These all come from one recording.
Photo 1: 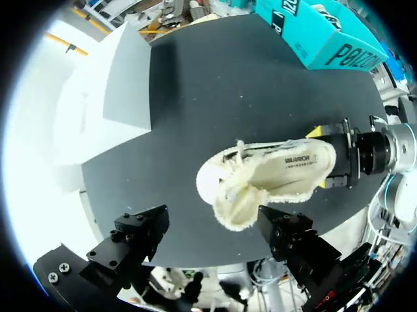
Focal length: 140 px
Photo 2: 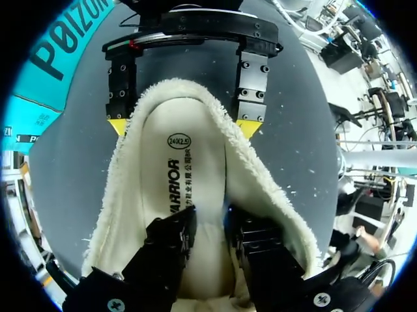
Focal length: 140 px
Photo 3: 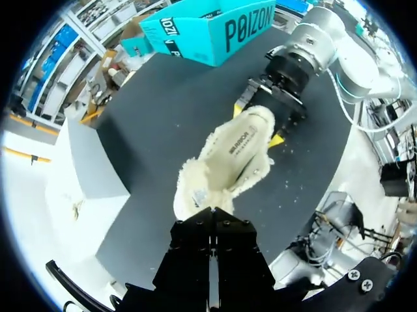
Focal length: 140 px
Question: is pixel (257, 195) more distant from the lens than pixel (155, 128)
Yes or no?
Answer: no

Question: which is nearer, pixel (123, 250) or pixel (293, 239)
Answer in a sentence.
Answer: In the comparison between pixel (123, 250) and pixel (293, 239), the closer to the camera is pixel (293, 239).

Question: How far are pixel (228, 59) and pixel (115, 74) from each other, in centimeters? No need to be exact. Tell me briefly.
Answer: Straight-line distance, pixel (228, 59) to pixel (115, 74): 156 centimeters.

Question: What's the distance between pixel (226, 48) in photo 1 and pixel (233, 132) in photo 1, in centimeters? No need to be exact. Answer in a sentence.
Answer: The straight-line distance between pixel (226, 48) in photo 1 and pixel (233, 132) in photo 1 is 22 centimeters.

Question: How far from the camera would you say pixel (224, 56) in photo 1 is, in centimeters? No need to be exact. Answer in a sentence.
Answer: The z-distance from the camera to pixel (224, 56) in photo 1 is 25 centimeters.

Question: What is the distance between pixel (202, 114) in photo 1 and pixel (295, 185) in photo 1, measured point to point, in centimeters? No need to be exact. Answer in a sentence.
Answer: The vector from pixel (202, 114) in photo 1 to pixel (295, 185) in photo 1 has a length of 22 centimeters.

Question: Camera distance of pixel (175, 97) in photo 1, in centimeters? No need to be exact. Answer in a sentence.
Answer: Looking through the camera, pixel (175, 97) in photo 1 is about 28 centimeters away.

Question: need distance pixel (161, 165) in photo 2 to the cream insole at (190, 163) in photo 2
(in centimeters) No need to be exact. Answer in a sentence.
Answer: The vector from pixel (161, 165) in photo 2 to the cream insole at (190, 163) in photo 2 has a length of 2 centimeters.

